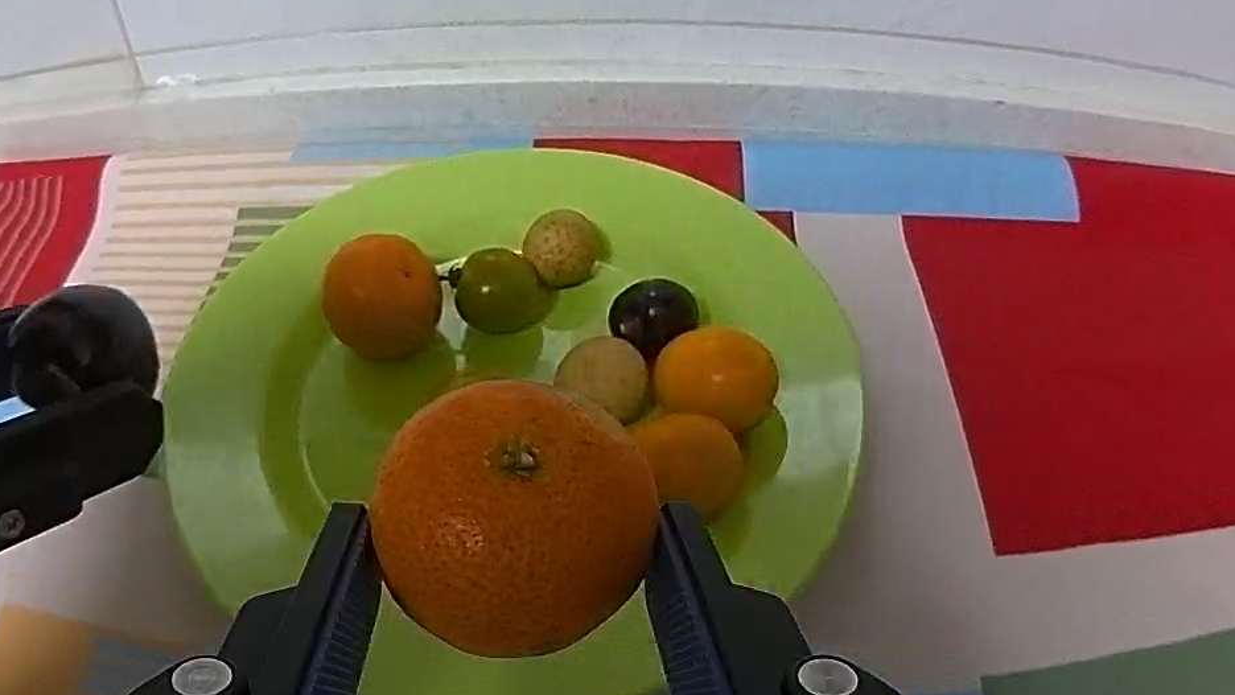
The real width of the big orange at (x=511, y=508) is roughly 0.04 m.
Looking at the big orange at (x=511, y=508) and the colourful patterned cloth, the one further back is the colourful patterned cloth.
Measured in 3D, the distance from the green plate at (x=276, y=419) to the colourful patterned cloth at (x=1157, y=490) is 0.30 m.
